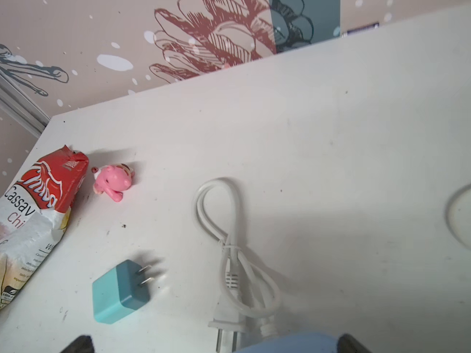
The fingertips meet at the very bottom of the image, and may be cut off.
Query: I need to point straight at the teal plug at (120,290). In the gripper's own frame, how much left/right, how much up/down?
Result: left by 9 centimeters / down by 8 centimeters
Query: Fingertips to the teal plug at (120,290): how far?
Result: 16 centimeters
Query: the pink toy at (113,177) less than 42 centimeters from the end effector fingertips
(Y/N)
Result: Y
